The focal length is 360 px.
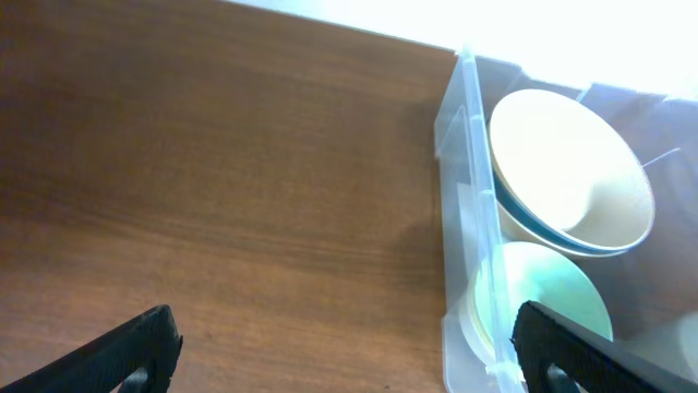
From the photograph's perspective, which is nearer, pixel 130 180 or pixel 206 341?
pixel 206 341

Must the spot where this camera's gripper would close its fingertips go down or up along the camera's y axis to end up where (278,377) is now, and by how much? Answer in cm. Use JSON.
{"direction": "down", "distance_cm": 12.0}

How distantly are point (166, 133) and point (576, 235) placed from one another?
487 mm

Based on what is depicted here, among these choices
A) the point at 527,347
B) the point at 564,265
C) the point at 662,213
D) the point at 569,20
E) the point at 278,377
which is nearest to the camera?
the point at 527,347

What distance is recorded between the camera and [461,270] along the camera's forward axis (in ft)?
1.165

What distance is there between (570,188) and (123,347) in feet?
1.592

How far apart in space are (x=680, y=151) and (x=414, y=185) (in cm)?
29.5

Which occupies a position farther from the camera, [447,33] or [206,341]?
[447,33]

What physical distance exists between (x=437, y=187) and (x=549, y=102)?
16.9 cm

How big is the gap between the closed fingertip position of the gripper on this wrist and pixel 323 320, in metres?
0.252

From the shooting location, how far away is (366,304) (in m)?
0.347

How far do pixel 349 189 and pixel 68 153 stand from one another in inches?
12.26

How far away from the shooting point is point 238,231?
1.198ft

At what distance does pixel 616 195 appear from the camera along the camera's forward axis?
41.1 cm

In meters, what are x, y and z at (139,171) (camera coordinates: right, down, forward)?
(-0.231, -0.028, 0.384)

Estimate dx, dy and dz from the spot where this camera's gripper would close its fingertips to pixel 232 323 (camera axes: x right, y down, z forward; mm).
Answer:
(-105, 80, 223)

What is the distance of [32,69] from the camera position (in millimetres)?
436

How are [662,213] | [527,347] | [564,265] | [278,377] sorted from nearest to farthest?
[527,347] → [278,377] → [564,265] → [662,213]

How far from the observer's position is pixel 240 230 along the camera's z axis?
36.6 cm

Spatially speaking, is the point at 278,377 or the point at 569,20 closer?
the point at 278,377

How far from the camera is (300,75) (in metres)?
0.506

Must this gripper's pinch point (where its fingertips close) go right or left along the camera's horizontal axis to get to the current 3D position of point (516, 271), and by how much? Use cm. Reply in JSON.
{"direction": "right", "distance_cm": 15.8}

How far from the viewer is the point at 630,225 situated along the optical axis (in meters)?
0.377

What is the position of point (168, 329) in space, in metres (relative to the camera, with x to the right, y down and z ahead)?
(-0.047, 0.034, 0.092)

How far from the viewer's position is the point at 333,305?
0.342 m

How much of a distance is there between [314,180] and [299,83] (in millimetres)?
166

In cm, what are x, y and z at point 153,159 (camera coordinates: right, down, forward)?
(-22.1, -4.2, 39.5)
